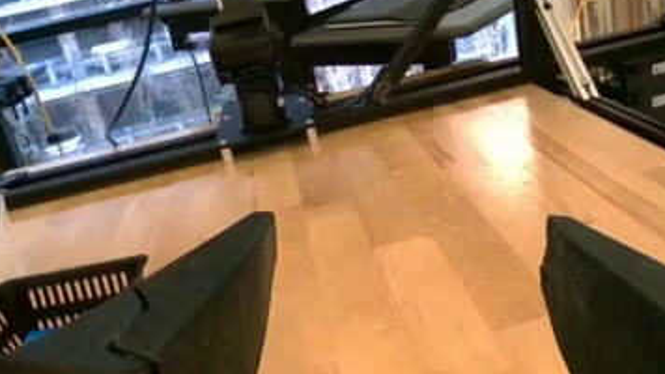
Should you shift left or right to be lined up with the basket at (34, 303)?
left
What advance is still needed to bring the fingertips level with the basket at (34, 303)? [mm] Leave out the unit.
270
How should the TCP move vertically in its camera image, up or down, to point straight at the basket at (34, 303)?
down
